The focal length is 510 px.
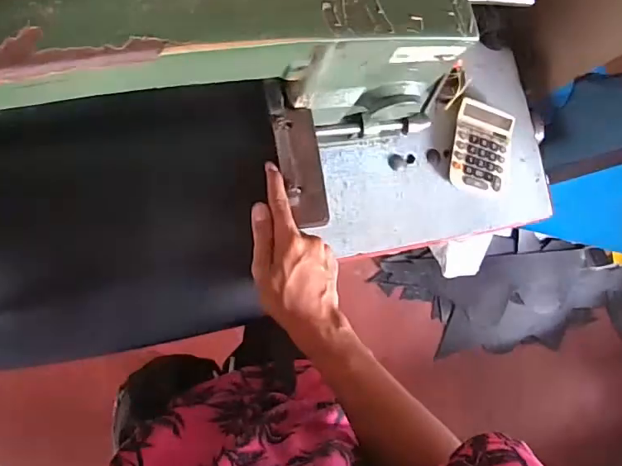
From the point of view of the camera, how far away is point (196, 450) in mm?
421

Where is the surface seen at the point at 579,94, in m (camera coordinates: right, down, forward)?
(0.525, -0.242, 0.852)

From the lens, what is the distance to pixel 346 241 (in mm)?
727

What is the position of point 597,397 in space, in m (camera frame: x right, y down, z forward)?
(1.146, 0.672, 1.705)

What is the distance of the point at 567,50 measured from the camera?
2.722 ft

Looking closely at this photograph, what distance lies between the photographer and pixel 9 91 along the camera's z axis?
0.364m

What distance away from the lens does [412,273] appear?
4.729 feet

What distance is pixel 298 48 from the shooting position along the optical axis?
44.1cm

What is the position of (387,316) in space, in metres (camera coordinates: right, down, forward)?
(0.224, 0.241, 1.449)

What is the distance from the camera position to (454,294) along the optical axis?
1.450 m

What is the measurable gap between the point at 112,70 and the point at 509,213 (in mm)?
625

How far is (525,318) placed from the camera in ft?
5.017

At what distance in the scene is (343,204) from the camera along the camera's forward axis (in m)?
0.727

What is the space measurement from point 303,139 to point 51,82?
26.5cm
